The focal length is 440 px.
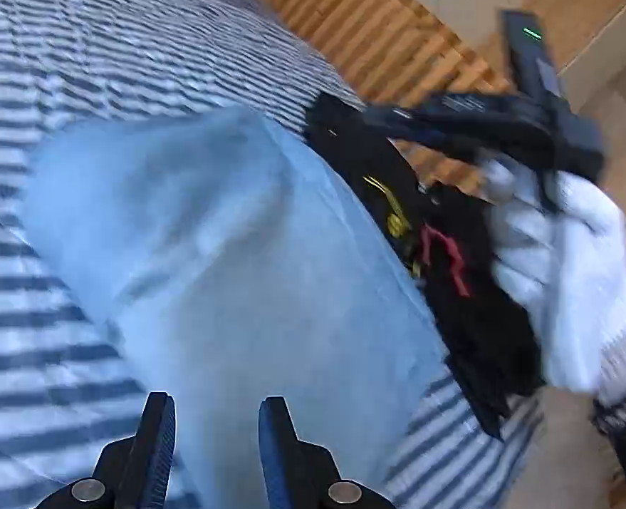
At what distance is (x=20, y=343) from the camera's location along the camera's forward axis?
0.18 meters

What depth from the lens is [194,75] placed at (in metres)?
0.50

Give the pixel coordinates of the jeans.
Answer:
(251, 276)

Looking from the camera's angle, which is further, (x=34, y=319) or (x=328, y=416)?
(x=328, y=416)

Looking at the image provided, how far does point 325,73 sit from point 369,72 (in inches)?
5.91

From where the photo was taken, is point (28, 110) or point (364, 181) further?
point (364, 181)

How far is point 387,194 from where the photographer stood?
1.941ft

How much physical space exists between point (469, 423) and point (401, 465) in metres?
0.17

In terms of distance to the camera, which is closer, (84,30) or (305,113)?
(84,30)

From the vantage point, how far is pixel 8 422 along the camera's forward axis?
15.9 centimetres

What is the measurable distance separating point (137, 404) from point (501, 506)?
46.4 centimetres

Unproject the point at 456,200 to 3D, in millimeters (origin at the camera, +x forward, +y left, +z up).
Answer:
(706, -242, 90)

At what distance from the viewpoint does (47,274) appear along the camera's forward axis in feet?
0.72

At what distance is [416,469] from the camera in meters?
0.36

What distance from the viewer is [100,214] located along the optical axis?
8.52 inches

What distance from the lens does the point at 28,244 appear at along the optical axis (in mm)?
220

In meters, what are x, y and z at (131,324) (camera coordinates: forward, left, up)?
(0.210, 0.093, -0.036)

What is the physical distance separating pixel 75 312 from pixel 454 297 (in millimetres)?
493
